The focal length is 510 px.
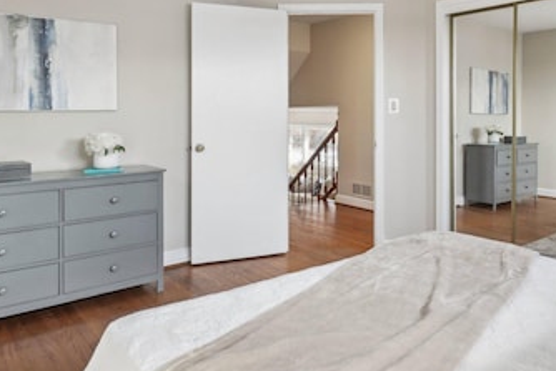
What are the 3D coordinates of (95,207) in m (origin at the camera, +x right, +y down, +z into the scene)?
(-1.11, 0.11, 3.39)

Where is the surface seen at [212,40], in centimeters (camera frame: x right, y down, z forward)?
(-50, -115, 401)

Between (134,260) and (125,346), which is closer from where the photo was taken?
(125,346)

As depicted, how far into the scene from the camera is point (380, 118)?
420cm

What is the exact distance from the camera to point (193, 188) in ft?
13.6

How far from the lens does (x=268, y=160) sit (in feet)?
14.1

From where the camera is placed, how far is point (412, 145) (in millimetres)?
4225

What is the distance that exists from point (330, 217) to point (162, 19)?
2960 mm

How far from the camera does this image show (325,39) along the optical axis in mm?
6636

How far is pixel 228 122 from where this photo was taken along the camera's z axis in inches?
163

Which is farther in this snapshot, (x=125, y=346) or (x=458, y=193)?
(x=458, y=193)

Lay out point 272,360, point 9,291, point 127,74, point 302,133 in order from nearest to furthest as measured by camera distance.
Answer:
point 272,360 → point 9,291 → point 127,74 → point 302,133

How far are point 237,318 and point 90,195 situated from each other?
2103mm

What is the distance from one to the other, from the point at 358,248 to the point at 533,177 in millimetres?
1643

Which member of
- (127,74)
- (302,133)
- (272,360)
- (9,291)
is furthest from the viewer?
(302,133)

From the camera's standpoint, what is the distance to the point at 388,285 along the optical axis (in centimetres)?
173

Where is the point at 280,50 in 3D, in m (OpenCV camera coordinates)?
(0.03, -1.14, 4.18)

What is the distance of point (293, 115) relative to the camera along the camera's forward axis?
7.90 m

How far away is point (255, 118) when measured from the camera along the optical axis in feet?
13.8

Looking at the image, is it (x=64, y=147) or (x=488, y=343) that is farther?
(x=64, y=147)

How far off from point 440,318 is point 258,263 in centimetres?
289

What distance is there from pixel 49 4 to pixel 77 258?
1.71 metres

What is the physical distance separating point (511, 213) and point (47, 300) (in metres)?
3.21
